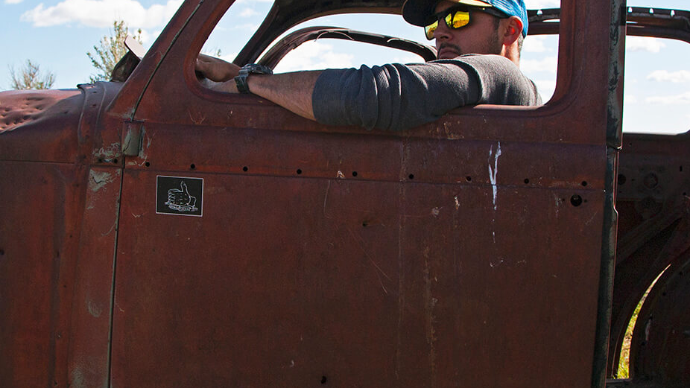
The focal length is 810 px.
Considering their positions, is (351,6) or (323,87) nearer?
(323,87)

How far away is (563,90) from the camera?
2284 mm

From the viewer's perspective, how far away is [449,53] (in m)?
2.71

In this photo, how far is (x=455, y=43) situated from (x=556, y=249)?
0.83 m

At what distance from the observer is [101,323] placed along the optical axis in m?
2.44

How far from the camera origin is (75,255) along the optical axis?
2455mm

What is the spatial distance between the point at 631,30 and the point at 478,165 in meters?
2.35

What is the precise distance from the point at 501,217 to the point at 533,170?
0.16 metres

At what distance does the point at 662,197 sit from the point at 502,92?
176 cm

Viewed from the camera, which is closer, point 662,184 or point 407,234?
point 407,234

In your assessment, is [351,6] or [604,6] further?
[351,6]

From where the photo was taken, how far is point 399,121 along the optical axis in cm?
225

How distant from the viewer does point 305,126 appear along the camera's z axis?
7.72 ft

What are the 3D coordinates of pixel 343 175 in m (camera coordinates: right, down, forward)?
(0.00, -0.05, 2.31)

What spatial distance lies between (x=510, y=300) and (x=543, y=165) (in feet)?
1.26

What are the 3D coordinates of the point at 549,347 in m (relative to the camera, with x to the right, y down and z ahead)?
(0.57, 0.43, 2.26)

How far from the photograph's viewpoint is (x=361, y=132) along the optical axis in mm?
2307

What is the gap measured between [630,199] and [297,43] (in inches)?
66.9

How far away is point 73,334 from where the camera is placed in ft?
8.10

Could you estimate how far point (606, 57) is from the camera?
2260 mm

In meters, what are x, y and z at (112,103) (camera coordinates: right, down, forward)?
(-0.72, -0.28, 2.48)
